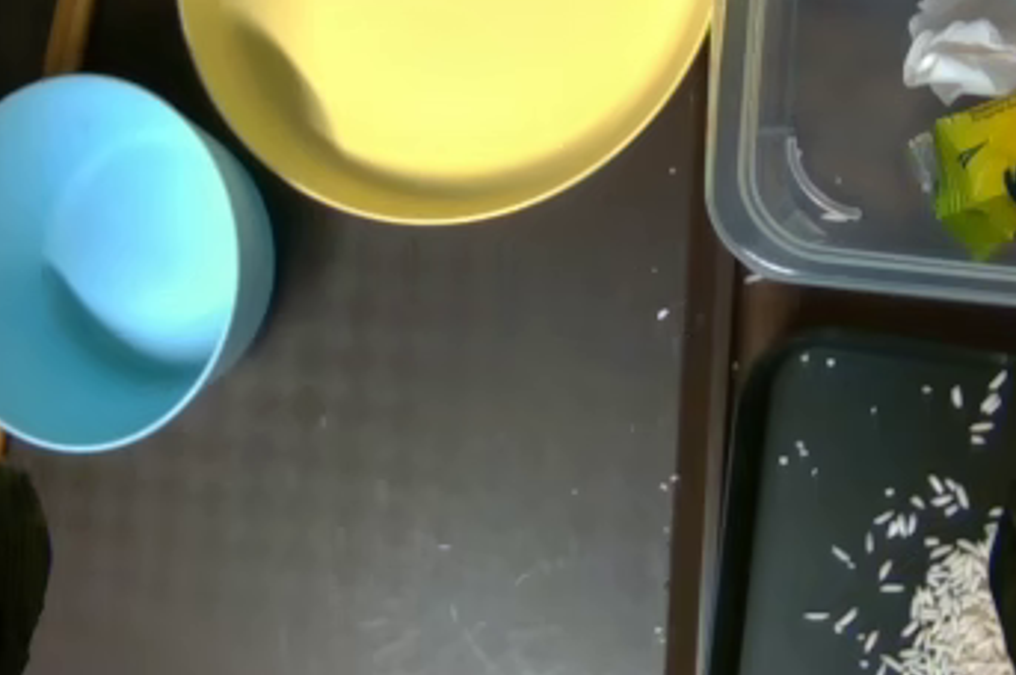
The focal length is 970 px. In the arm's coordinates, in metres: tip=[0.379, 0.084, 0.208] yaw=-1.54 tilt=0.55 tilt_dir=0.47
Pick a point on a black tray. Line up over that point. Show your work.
Black tray: at (827, 380)
Spot straight below the gripper: (682, 358)
Offset right in the picture ≈ 0.044 m
Offset up in the picture ≈ -0.005 m
Picture right, in the arm's axes = (cos(yaw), sin(yaw)) = (cos(-1.54), sin(-1.54)) = (0.031, -1.000)
Picture up, in the arm's axes = (-sin(yaw), cos(yaw)) = (1.000, 0.031)
Move = offset right × picture right + offset up × picture up = 0.044 × (0.031, -1.000) + (-0.005) × (1.000, 0.031) = (-0.004, -0.044) m
Goal = tip + move = (0.379, 0.084) + (-0.004, -0.044) = (0.375, 0.040) m
Distance to move = √((-0.004)² + (-0.044)²) = 0.044 m
Lined up before the move (within 0.02 m)? 0.044 ≥ 0.02, so no
